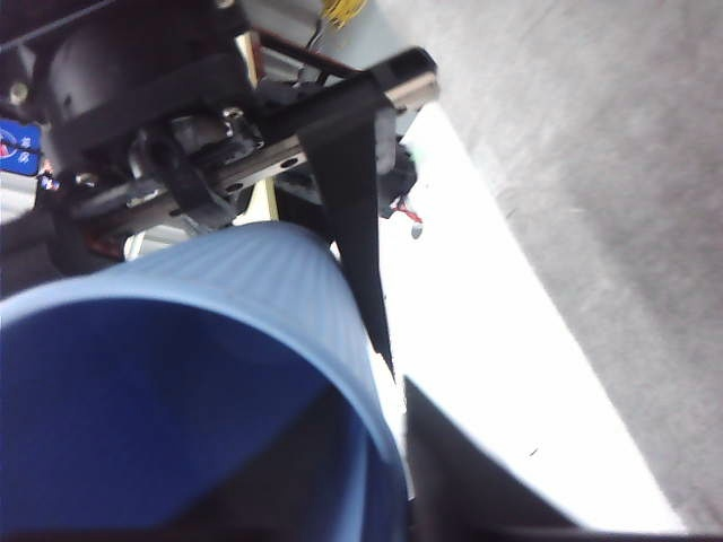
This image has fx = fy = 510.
Q: Less than 40 cm from the camera: is that where the surface at (629, 363) is?
A: Yes.
Q: Depth estimate for the surface at (27, 383), please. In centimeters, please. Leave out the unit.
A: 9.8
Q: the surface at (519, 402) or the surface at (693, 344) nearer to camera
A: surface at (693, 344)
Q: Need depth of the surface at (663, 20) from the camera. In centimeters, please. Leave out the unit.
A: 26.9
Q: Find the distance between the surface at (519, 402) and the surface at (79, 138). In centimeters, please. Leave out the unit.
A: 26.2
Q: I want to know how far the surface at (87, 381) is from the camera. In centimeters, please. Leave out the unit.
A: 11.5
Q: Looking at this photo, what's the depth of the surface at (79, 138), in centimeters? Leave out the unit.
A: 13.2
Q: What distance is there between the surface at (693, 344) and the surface at (663, 20), in centimeters? Leave out the unit.
A: 17.0
